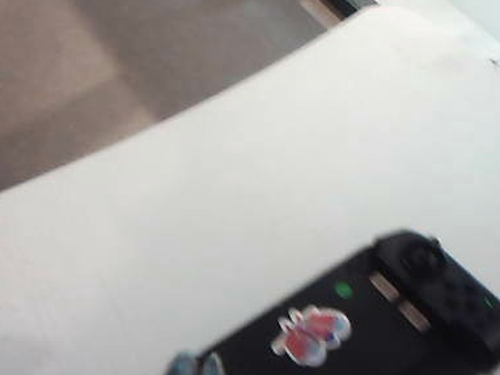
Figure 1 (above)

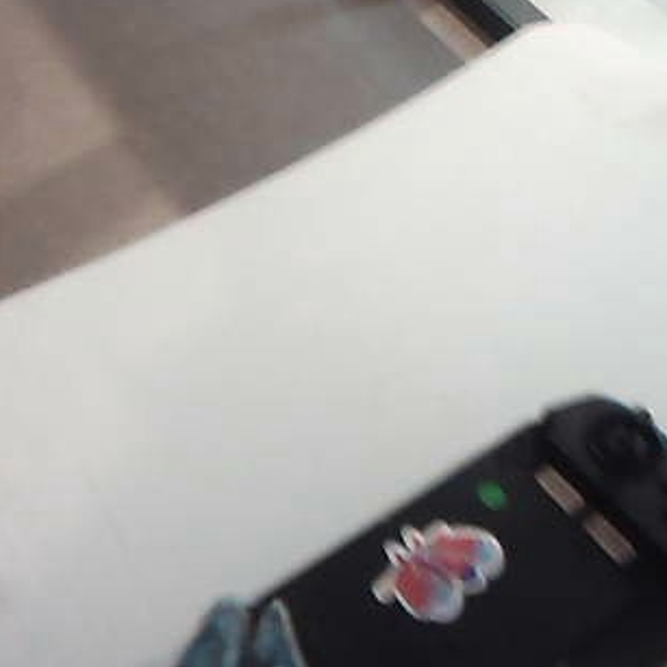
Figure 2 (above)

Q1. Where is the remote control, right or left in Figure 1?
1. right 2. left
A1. 1. right

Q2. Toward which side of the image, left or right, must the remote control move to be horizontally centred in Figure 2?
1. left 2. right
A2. 1. left

